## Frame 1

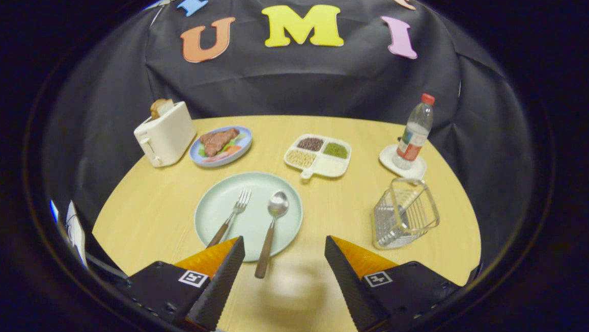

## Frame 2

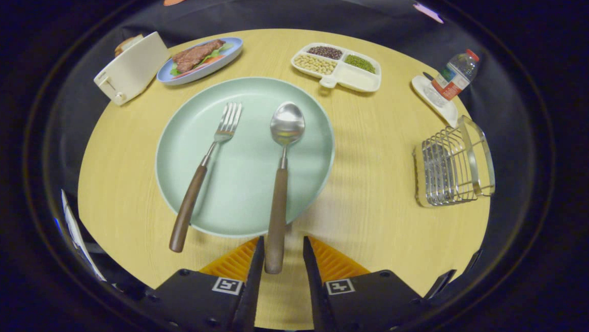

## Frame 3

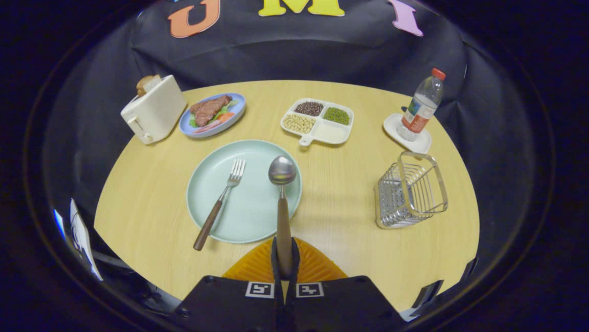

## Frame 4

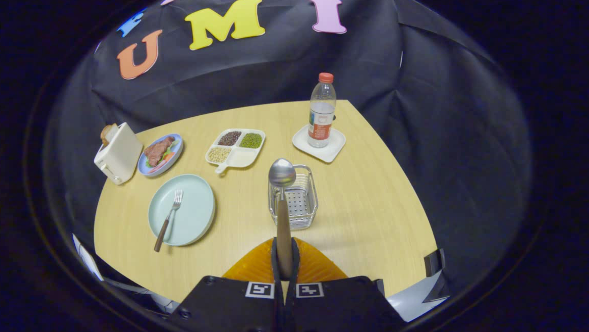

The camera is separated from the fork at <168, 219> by 28 centimetres.
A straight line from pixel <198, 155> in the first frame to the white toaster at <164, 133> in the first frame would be 14 centimetres long.
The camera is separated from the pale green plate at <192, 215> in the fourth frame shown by 31 centimetres.
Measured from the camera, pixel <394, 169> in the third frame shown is 21 centimetres away.
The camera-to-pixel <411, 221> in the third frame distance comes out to 18 centimetres.
